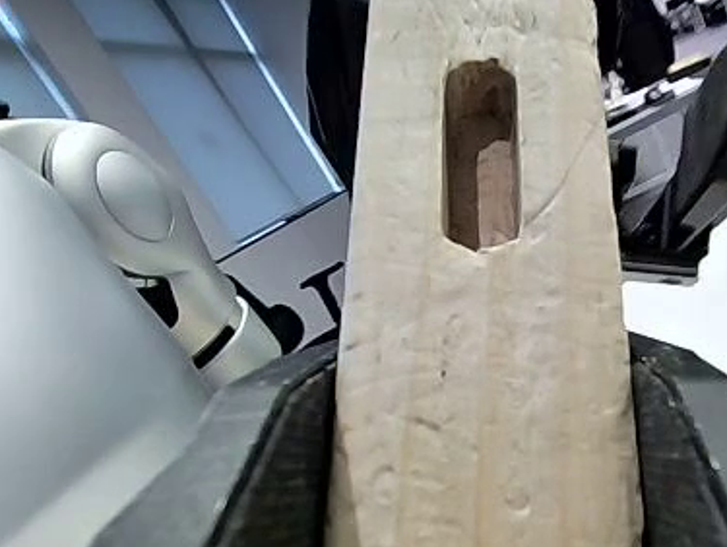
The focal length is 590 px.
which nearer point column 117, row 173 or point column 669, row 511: point column 669, row 511
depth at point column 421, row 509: 72 millimetres
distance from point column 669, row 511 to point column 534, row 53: 70 millimetres
